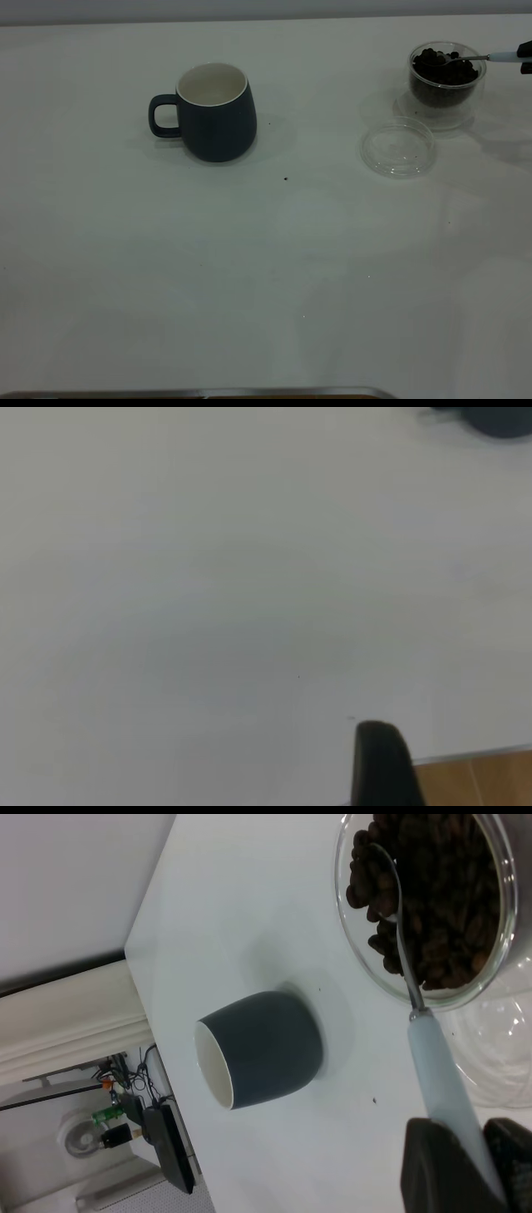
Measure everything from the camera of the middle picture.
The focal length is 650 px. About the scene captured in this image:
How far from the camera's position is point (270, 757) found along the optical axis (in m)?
0.454

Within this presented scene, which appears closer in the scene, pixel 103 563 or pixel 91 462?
pixel 103 563

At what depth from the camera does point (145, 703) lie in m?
0.473

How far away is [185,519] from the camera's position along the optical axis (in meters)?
0.543

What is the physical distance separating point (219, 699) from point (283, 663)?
0.055m

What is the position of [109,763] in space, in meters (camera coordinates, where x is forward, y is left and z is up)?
(0.454, 0.109, -0.110)

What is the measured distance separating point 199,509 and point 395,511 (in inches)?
6.46

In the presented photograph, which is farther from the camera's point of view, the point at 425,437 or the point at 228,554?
the point at 425,437

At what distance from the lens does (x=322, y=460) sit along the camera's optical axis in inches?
22.41

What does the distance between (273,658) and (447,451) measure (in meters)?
0.245

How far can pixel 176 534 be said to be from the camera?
537mm

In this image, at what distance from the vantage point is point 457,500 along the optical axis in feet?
1.798

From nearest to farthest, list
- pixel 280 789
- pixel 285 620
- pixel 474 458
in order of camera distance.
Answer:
pixel 280 789
pixel 285 620
pixel 474 458

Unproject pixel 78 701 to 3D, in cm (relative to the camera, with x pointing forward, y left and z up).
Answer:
(47.4, 13.7, -6.9)

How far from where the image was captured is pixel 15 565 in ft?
1.724

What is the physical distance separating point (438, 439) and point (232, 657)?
0.271 metres

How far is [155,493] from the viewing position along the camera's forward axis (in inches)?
21.88

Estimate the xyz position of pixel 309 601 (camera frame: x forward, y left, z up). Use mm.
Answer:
(508, -34, 5)

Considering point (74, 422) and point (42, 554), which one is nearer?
point (42, 554)

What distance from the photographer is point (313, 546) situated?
1.740 feet

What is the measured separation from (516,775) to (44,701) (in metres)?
1.010

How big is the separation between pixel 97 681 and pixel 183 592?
9.4 cm

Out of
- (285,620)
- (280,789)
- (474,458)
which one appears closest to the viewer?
(280,789)
